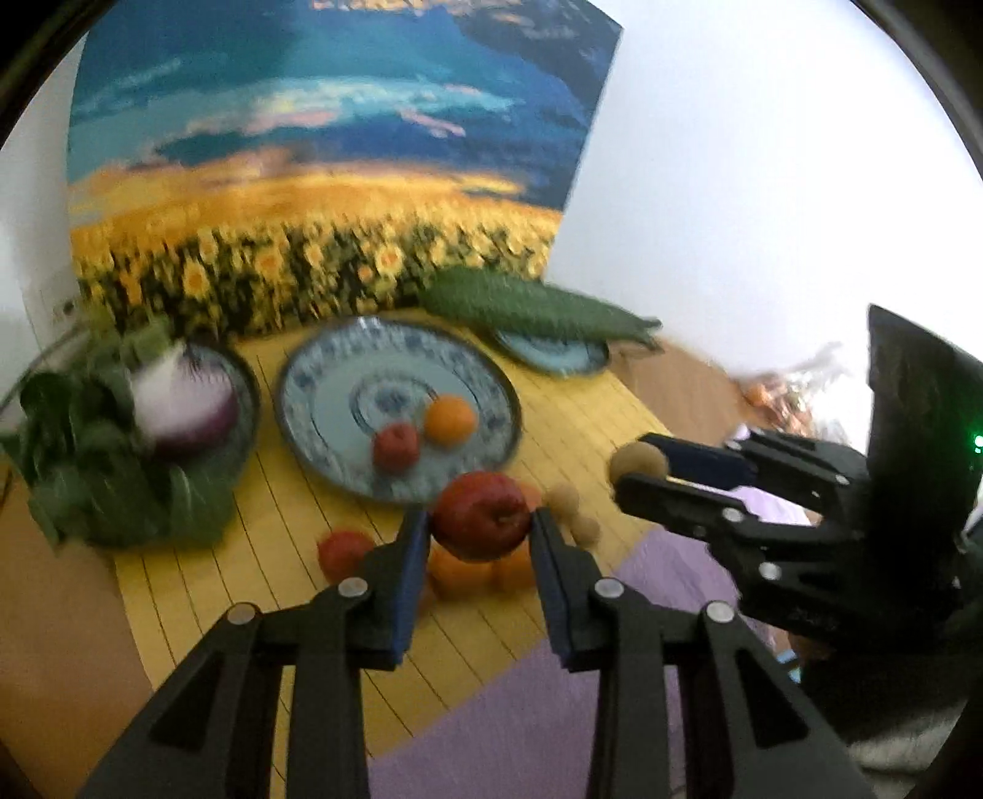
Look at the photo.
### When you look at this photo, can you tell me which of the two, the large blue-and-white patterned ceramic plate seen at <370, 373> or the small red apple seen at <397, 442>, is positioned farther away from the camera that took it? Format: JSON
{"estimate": "large blue-and-white patterned ceramic plate"}

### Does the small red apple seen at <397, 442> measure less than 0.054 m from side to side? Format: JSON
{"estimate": true}

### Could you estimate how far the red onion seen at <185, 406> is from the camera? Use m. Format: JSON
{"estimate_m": 0.157}

